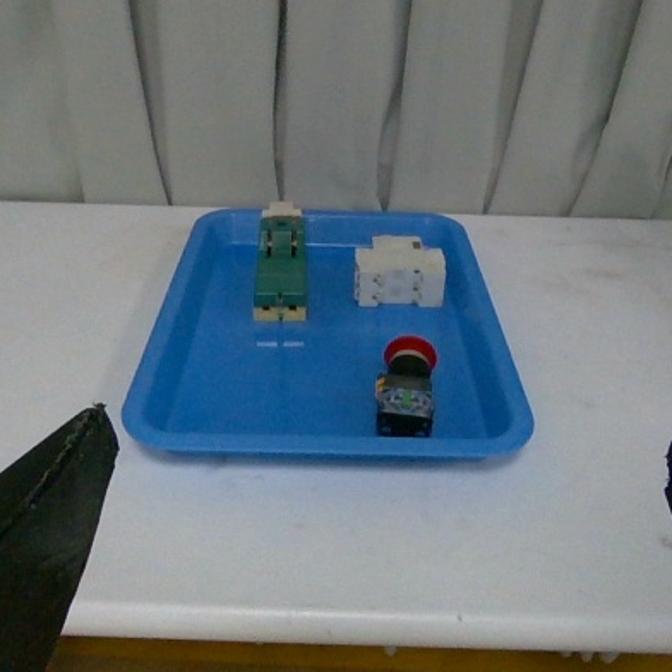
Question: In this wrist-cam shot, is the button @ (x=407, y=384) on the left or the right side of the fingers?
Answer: right

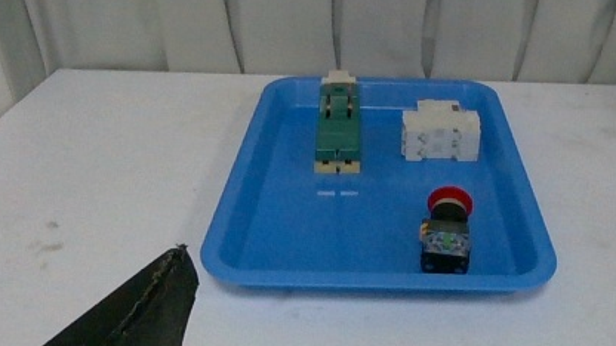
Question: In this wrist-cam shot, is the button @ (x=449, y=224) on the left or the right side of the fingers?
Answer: right

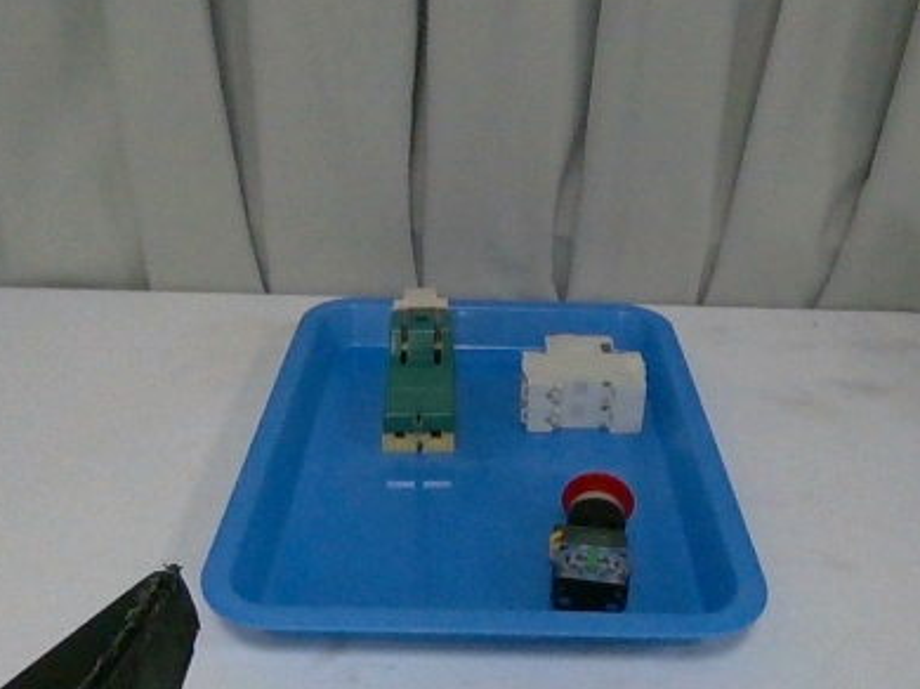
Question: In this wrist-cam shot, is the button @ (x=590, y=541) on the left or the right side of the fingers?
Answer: right

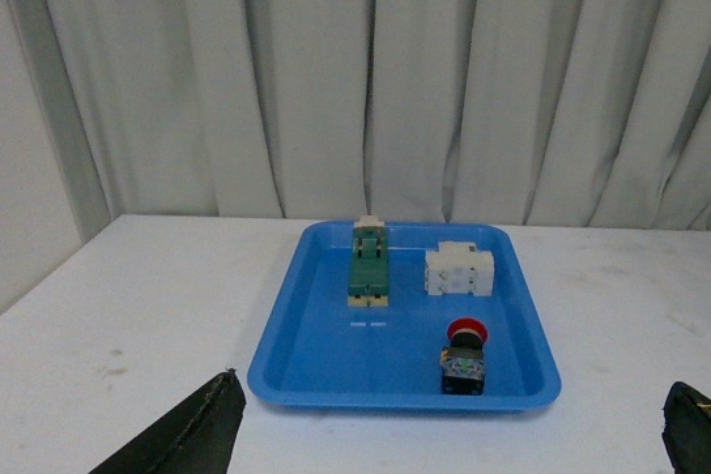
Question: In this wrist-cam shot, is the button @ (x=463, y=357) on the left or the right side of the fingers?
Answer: right

